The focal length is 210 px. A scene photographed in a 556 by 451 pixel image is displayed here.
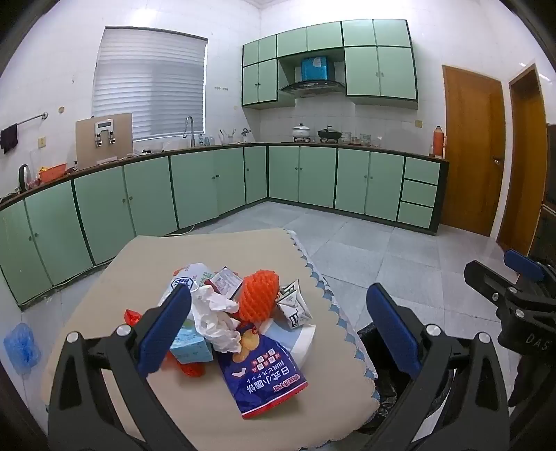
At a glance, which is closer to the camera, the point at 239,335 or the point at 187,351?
the point at 187,351

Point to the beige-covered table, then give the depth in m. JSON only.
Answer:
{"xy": [222, 250], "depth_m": 0.563}

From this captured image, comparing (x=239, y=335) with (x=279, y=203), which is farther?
(x=279, y=203)

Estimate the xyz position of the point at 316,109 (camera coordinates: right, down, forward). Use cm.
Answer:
(49.1, -162.9, 260.0)

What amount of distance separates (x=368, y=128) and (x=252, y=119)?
173.2cm

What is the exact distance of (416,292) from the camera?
1073mm

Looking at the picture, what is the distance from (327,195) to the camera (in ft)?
7.81

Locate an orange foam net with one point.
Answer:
[259, 295]

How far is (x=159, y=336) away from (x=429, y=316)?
125.7 cm

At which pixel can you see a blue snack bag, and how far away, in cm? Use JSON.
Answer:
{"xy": [261, 375], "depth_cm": 21.2}

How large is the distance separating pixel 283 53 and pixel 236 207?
213.1 cm

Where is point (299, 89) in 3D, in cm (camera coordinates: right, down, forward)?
(22.6, -170.6, 223.5)

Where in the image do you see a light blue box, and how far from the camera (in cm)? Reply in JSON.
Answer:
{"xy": [191, 342], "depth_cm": 21.3}

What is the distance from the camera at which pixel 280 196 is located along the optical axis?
2754 millimetres

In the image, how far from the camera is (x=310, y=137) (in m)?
2.74

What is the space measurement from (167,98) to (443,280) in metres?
3.07

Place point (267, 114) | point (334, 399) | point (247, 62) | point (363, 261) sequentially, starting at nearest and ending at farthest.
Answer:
point (334, 399)
point (363, 261)
point (247, 62)
point (267, 114)

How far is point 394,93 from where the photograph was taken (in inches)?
64.81

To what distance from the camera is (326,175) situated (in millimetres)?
2307

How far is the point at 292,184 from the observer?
2590mm

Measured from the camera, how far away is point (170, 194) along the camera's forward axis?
1.67 m
